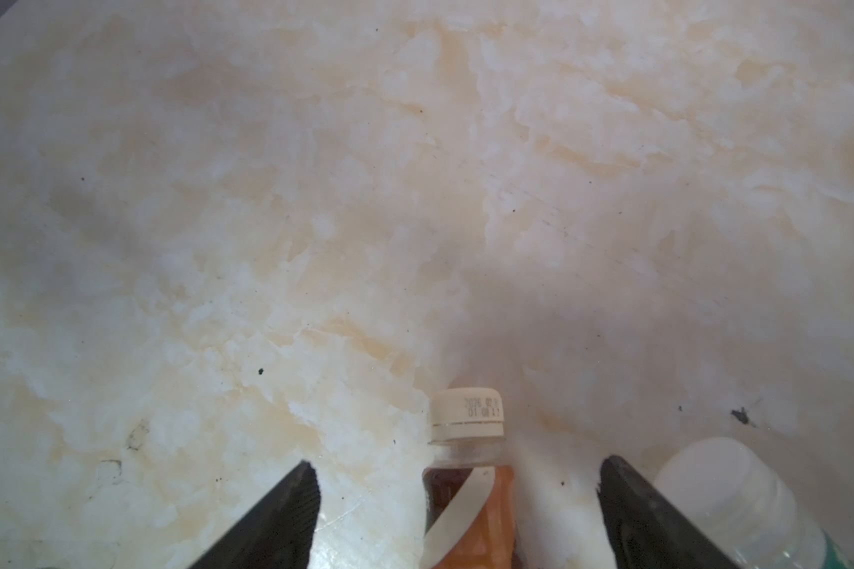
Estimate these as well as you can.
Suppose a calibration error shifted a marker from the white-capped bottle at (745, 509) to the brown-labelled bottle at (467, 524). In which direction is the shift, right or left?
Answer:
left
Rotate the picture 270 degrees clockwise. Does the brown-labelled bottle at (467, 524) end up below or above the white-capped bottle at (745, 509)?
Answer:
below
